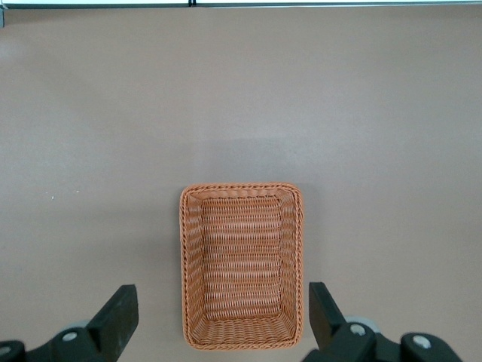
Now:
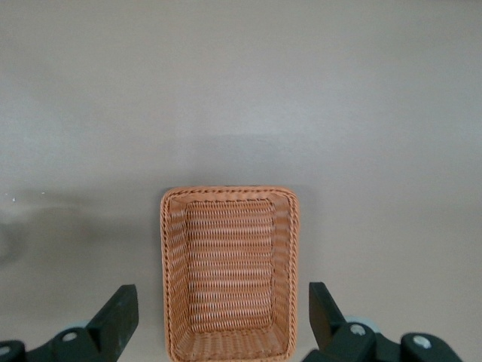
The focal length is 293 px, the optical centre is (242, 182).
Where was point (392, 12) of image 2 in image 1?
[383, 29]
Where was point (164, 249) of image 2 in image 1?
[183, 239]
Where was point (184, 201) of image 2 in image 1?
[200, 197]
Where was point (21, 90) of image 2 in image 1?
[62, 103]
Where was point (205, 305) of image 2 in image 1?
[219, 294]
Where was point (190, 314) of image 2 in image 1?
[205, 302]
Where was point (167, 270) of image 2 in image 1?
[185, 259]
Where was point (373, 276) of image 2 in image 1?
[375, 268]
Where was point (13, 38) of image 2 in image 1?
[58, 60]
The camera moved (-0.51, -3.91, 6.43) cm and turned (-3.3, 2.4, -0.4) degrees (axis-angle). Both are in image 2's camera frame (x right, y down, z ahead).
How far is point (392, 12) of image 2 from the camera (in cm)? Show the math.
Same point in image 1: (383, 29)
Lens distortion: small
Corrected for the turn = (383, 29) rotated by (3.3, -2.4, 0.4) degrees = (374, 11)
Shift in x = 374 − 392 = -18 px
Pixels from centre = 374 − 242 = 132 px
Depth = (focal length × move right − pixels from centre × move ahead) / shift = (293 × (-0.51) − 132 × 6.43) / (-18) = (-149.43 − 848.76) / (-18) = -998.19 / (-18) = 55.5 cm
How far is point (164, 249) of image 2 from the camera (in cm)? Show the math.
Same point in image 1: (183, 239)
Lens distortion: small
Corrected for the turn = (183, 239) rotated by (3.3, -2.4, 0.4) degrees = (170, 222)
Shift in y = 222 − 249 = -27 px
Pixels from centre = 222 − 182 = 40 px
Depth = (focal length × move down − pixels from centre × move ahead) / shift = (293 × (-3.91) − 40 × 6.43) / (-27) = (-1145.63 − 257.2) / (-27) = -1402.83 / (-27) = 52.0 cm
